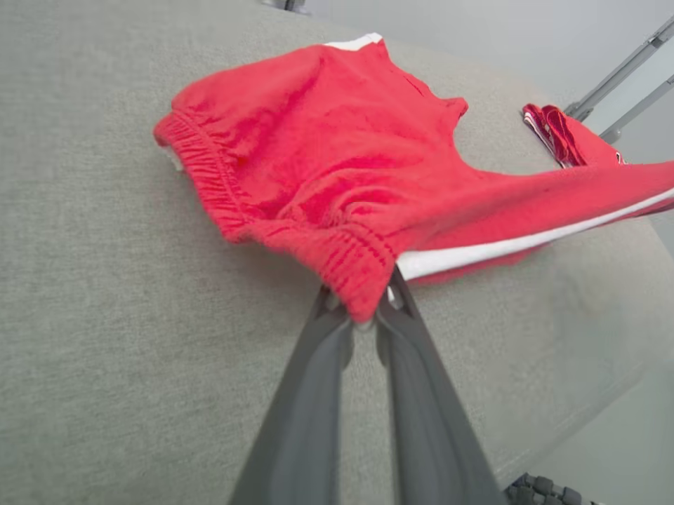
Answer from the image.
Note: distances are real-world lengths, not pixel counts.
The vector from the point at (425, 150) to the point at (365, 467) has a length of 252 mm.
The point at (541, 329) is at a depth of 275 mm.
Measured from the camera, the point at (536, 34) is 809 mm away.
